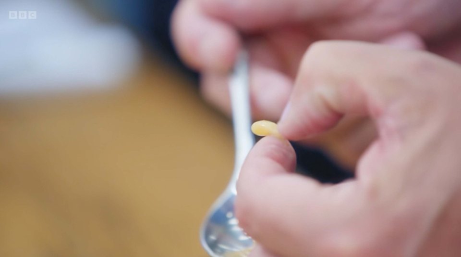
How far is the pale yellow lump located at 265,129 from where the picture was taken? Roughly 25.8 cm from the viewpoint.
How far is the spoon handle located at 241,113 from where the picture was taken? Roughly 33.5 cm from the viewpoint.
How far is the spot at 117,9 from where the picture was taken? Roughly 40.4 cm from the viewpoint.
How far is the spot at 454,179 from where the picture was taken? Roughly 22.8 cm from the viewpoint.
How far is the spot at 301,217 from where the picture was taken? Roughly 23.3 cm from the viewpoint.
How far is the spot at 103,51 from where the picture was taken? Roughly 38.8 cm from the viewpoint.
